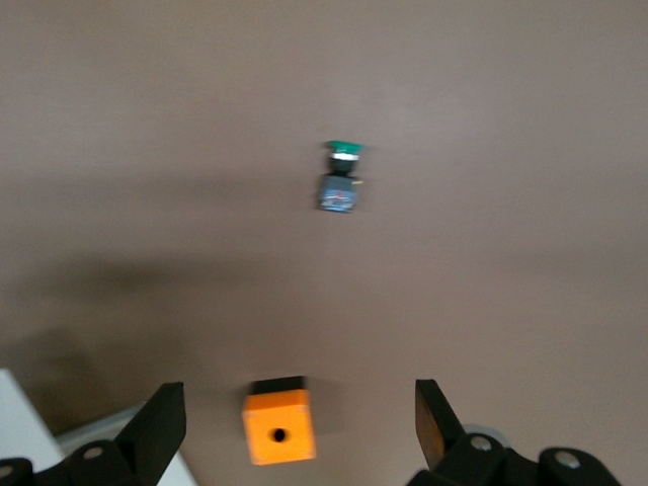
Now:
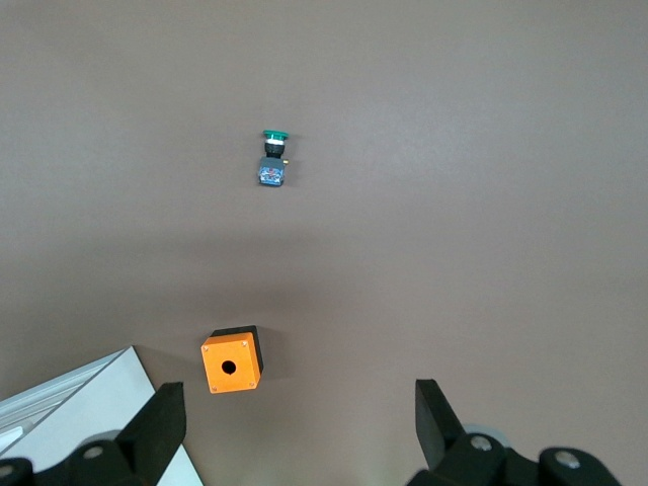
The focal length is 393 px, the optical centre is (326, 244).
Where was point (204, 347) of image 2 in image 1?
[249, 413]
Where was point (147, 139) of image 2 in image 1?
[174, 144]
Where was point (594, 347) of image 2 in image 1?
out of view
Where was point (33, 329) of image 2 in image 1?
[19, 379]
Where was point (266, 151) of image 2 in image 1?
[333, 168]
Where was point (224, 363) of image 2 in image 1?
[273, 431]
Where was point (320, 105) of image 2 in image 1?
[405, 111]
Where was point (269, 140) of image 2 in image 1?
[338, 154]
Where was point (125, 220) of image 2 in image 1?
[141, 247]
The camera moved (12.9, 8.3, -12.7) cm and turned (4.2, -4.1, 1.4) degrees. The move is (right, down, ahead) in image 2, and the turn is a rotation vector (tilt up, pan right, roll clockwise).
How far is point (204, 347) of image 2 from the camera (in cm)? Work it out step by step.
Same point in image 1: (249, 413)
Lens distortion: small
With the camera's turn undone = (249, 413) rotated by (-4.2, 4.1, -1.4) degrees = (280, 448)
Shift in y = 448 - 347 = 101 px
Pixels from centre = 448 - 244 = 204 px
Depth = (focal length * move down - pixels from centre * move ahead) / shift = (393 * 8.3 - 204 * (-12.7)) / 101 = (3261.9 - (-2590.8)) / 101 = 5852.7 / 101 = 57.9 cm
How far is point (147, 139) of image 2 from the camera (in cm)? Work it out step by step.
Same point in image 1: (174, 144)
Lens distortion: small
With the camera's turn undone = (174, 144) rotated by (-4.2, 4.1, -1.4) degrees = (206, 179)
Shift in x = 206 - 147 = 59 px
Pixels from centre = 206 - 326 = -120 px
Depth = (focal length * move right - pixels from centre * move ahead) / shift = (393 * 12.9 - (-120) * (-12.7)) / 59 = (5069.7 - 1524) / 59 = 3545.7 / 59 = 60.1 cm
